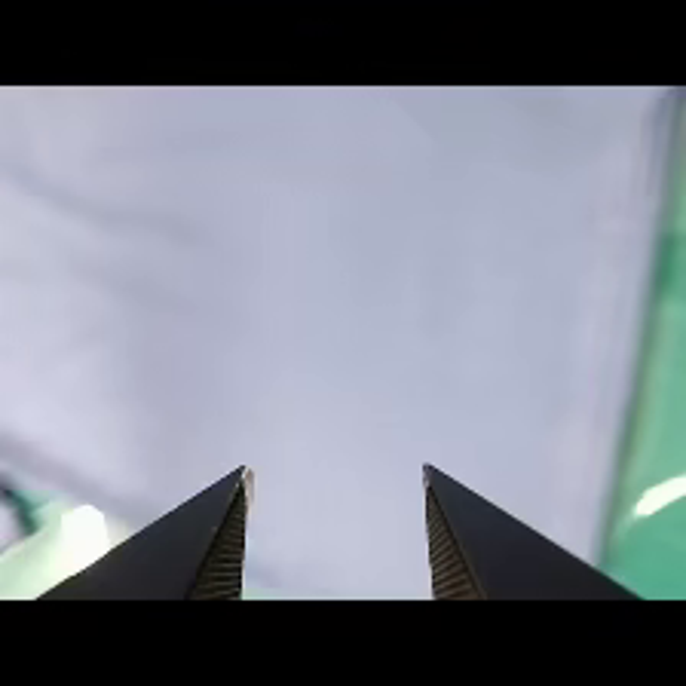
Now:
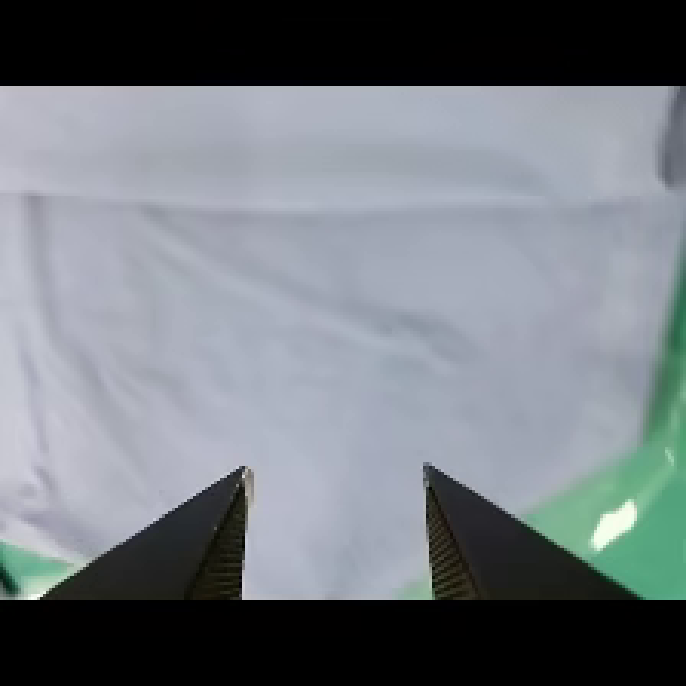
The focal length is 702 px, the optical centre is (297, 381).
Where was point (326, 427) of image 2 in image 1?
[337, 482]
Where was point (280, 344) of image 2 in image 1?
[299, 403]
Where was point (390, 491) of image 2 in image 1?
[393, 547]
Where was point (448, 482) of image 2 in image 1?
on the gripper
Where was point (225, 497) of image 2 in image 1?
on the gripper
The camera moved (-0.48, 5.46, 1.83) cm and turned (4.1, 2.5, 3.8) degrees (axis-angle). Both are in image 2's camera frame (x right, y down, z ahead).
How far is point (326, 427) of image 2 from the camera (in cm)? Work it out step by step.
Same point in image 1: (337, 482)
Lens distortion: small
With the camera's turn undone = (337, 482) rotated by (-4.1, -2.5, -3.8) degrees = (315, 532)
Shift in y = 532 - 427 = 105 px
Pixels from centre = 532 - 381 = 151 px
Depth = (focal length × move down - pixels from centre × move ahead) / shift = (702 × 5.46 - 151 × 1.83) / 105 = (3832.92 - 276.33) / 105 = 3556.59 / 105 = 33.9 cm
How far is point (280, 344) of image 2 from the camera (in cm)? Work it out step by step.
Same point in image 1: (299, 403)
Lens distortion: small
With the camera's turn undone = (299, 403) rotated by (-4.1, -2.5, -3.8) degrees = (271, 454)
Shift in y = 454 - 344 = 110 px
Pixels from centre = 454 - 381 = 73 px
Depth = (focal length × move down - pixels from centre × move ahead) / shift = (702 × 5.46 - 73 × 1.83) / 110 = (3832.92 - 133.59) / 110 = 3699.33 / 110 = 33.6 cm
